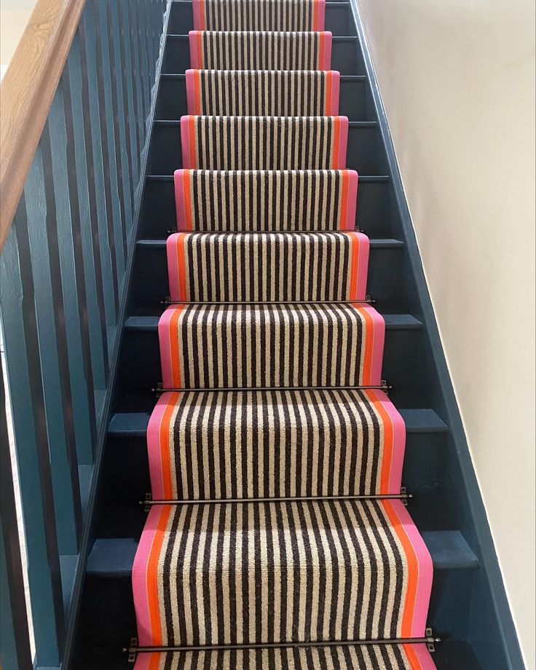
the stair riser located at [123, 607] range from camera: 212 cm
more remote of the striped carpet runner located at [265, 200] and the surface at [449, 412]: the striped carpet runner located at [265, 200]
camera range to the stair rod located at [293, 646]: 214 cm
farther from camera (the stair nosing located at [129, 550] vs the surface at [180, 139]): the surface at [180, 139]
